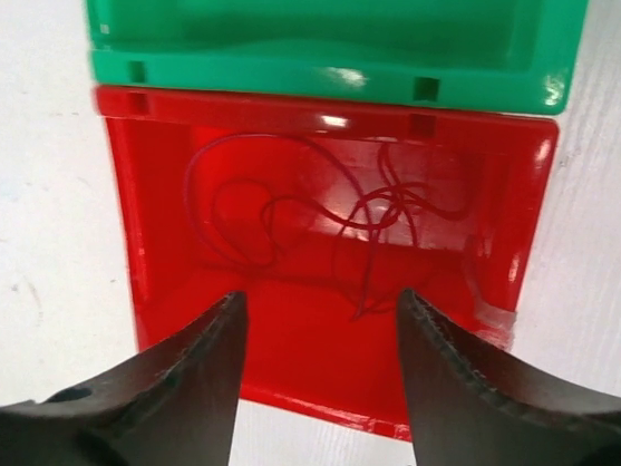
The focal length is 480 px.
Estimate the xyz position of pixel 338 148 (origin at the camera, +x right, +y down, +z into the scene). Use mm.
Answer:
(13, -38, 217)

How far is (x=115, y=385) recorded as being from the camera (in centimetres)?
7.8

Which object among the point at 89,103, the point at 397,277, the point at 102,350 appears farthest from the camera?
the point at 102,350

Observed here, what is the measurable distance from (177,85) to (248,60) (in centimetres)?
2.5

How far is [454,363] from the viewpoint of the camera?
0.281ft

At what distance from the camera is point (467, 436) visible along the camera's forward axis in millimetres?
74

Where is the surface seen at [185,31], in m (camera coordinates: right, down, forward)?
(-0.056, -0.091, 0.220)

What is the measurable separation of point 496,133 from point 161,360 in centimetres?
9.7

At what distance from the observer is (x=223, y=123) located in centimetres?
14.8

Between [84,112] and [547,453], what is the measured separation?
0.878 ft

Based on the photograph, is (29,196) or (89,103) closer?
(89,103)

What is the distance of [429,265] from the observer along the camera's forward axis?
0.224m

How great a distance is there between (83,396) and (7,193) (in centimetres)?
27.6

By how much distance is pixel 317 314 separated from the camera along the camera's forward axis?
0.230 metres

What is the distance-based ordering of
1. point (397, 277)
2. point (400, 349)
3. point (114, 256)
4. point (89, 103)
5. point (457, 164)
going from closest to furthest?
point (400, 349), point (457, 164), point (397, 277), point (89, 103), point (114, 256)

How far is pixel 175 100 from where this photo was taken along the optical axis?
0.149 meters

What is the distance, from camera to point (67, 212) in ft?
0.947

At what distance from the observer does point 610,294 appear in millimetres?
206

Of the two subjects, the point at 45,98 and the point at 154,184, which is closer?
the point at 154,184

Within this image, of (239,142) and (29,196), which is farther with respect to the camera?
(29,196)

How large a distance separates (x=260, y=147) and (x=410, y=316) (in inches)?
5.33

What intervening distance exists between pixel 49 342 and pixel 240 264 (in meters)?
0.179

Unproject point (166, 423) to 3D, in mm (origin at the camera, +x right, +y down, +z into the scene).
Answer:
(-22, 29, 73)
